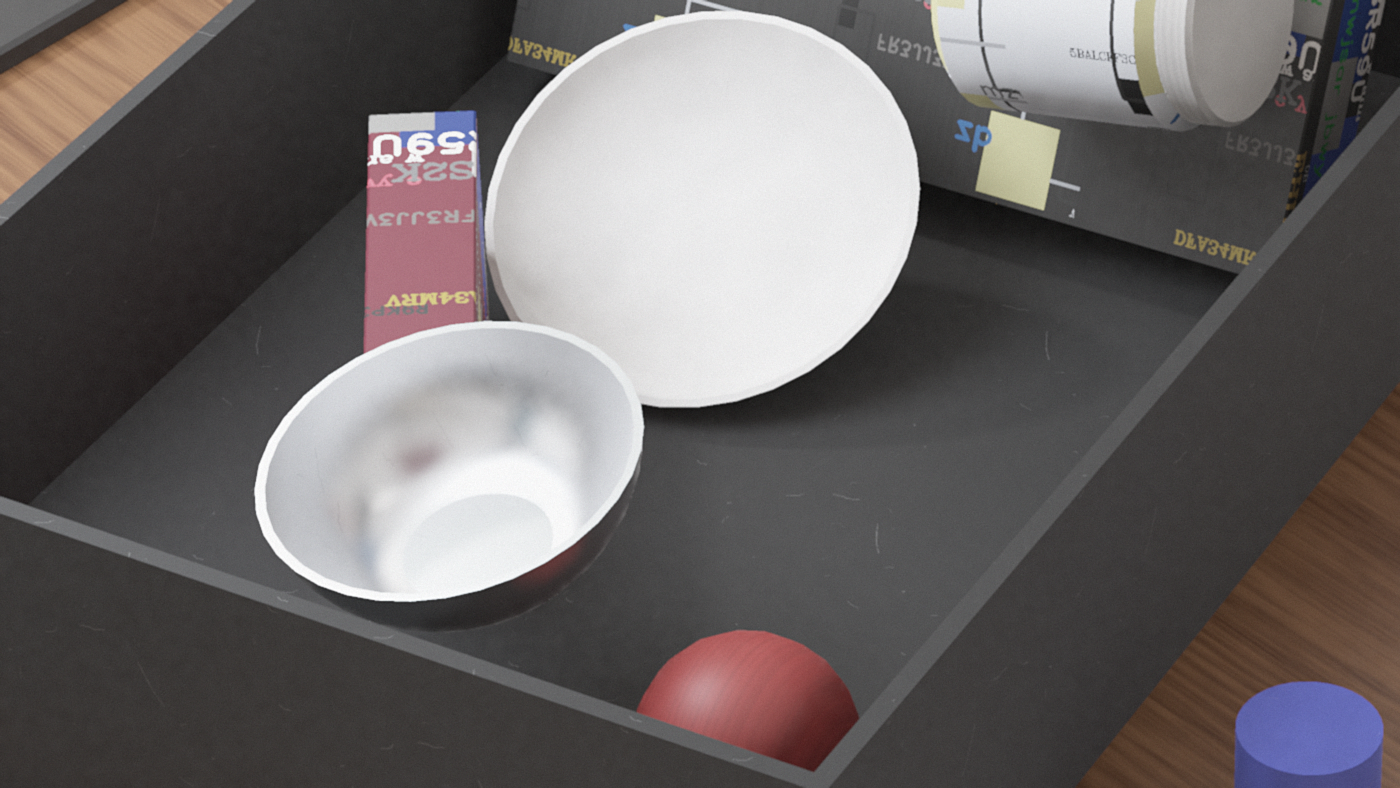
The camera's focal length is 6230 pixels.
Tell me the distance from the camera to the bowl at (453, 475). ~2.07 meters
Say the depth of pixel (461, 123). ~2.20 meters
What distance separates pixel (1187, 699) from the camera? ~2.08 meters
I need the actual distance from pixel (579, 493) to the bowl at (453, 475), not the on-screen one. ~0.05 meters
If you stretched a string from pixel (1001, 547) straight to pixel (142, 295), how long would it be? ~0.32 meters
